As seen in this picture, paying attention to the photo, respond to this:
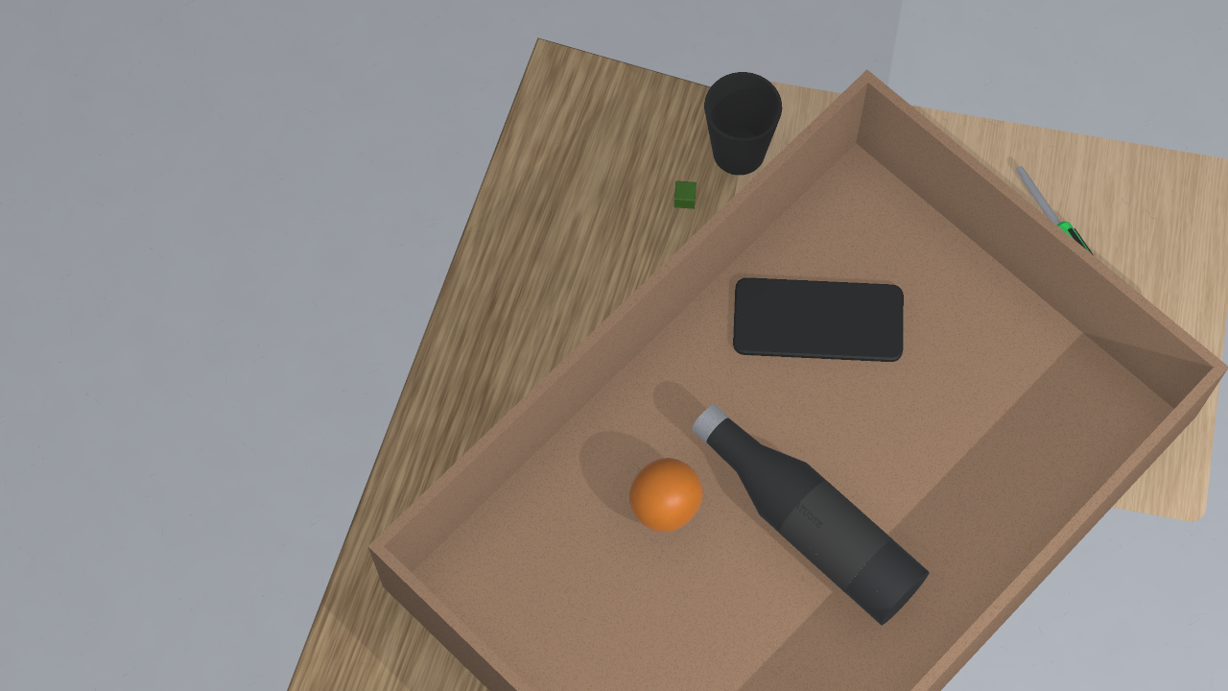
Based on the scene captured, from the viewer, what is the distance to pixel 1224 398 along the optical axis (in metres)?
2.824

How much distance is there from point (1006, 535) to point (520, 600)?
1.375ft

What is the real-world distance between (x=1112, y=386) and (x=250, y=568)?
1156mm

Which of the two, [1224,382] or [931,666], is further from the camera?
[1224,382]

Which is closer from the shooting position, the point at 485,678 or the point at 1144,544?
the point at 485,678

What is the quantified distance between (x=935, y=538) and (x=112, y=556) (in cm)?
117.7

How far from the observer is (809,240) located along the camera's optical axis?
208.2 cm

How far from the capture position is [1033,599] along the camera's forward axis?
8.967ft

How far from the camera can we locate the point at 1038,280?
2039 mm

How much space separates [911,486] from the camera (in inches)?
78.57

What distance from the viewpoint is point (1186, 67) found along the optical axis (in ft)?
9.818

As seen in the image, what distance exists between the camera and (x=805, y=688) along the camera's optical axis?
1931 mm

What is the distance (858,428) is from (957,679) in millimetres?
776

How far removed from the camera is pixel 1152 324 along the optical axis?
1936 millimetres

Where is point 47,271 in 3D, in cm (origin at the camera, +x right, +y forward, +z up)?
(-71.0, 290.0, 9.3)

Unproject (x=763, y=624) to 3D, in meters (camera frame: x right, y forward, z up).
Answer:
(0.126, 1.952, -0.235)

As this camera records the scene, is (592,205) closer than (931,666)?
No
